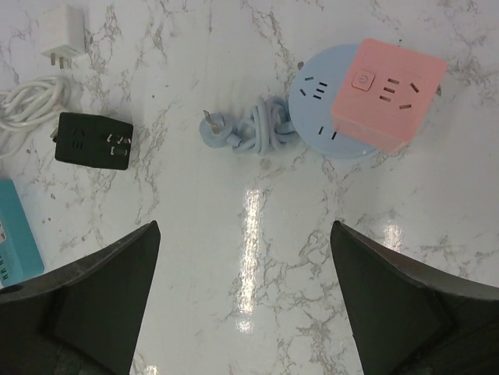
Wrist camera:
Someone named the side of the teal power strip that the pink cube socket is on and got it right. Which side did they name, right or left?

right

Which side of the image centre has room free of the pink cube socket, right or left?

left

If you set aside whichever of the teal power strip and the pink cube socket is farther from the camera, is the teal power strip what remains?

no

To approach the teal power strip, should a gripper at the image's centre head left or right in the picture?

left

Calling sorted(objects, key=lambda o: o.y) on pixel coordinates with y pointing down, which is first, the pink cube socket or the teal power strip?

the pink cube socket

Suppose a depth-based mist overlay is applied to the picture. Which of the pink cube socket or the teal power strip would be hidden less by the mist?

the pink cube socket

